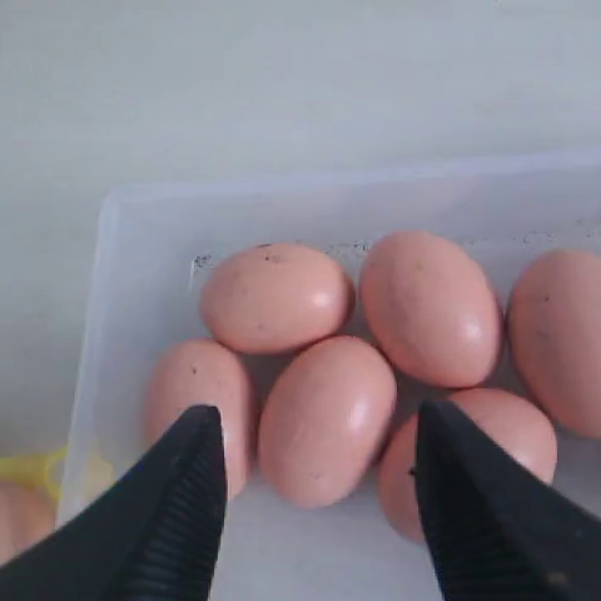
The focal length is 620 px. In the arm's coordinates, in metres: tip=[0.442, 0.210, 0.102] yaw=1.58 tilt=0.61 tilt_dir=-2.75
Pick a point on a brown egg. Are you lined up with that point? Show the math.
Brown egg: pixel (331, 403)
Going straight down, the gripper lands at: (373, 433)
Offset right in the picture ~ -0.013 m
Offset up in the picture ~ 0.009 m
Picture right, in the arm's axes = (cos(yaw), sin(yaw)) = (cos(1.58), sin(1.58)) = (-0.009, 1.000)
Picture up, in the arm's axes = (-sin(yaw), cos(yaw)) = (-1.000, -0.009)
Move = offset right * picture right + offset up * picture up = -0.013 * (-0.009, 1.000) + 0.009 * (-1.000, -0.009) = (-0.009, -0.013) m
Target = tip + move = (0.442, 0.210) + (-0.009, -0.013) = (0.433, 0.197) m
Distance to move = sqrt((-0.009)**2 + (-0.013)**2) = 0.016 m
Lined up (within 0.02 m)? 0.016 < 0.02, so yes
